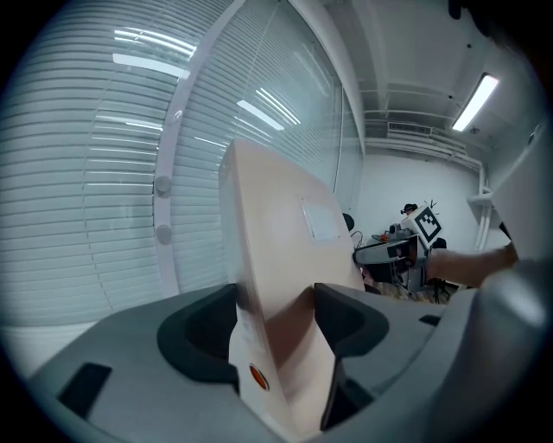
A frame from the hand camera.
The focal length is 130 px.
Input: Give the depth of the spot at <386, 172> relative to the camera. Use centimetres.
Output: about 242.6 centimetres
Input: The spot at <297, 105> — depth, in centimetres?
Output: about 47.2 centimetres
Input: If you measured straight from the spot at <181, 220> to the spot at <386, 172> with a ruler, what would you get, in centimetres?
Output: about 375.1 centimetres
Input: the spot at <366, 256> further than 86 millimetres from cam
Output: yes
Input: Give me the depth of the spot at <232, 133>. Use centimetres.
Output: about 30.7 centimetres
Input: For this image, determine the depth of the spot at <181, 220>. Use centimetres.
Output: about 26.0 centimetres
